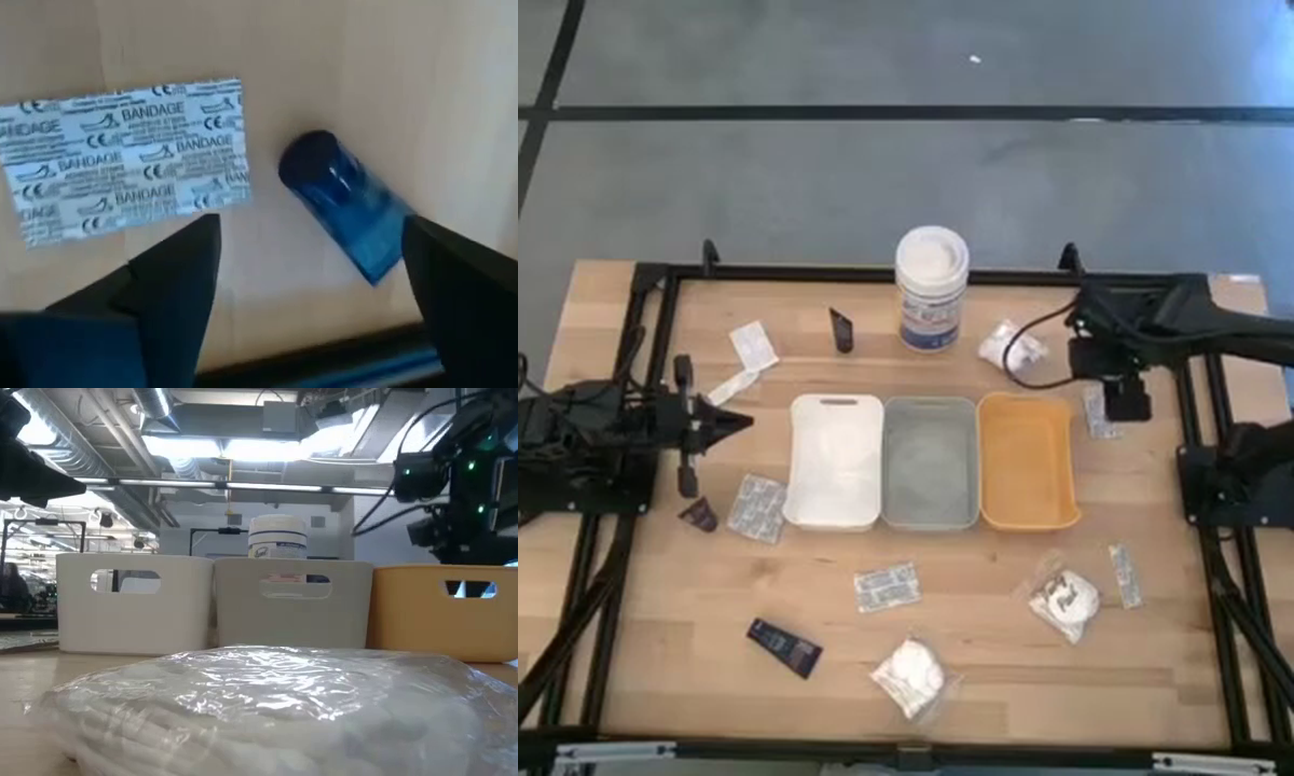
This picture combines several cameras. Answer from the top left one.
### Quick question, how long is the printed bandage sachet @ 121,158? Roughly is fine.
~9 centimetres.

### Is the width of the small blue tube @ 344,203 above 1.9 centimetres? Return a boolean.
True

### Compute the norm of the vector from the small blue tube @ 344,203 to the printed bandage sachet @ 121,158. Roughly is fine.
~9 centimetres.

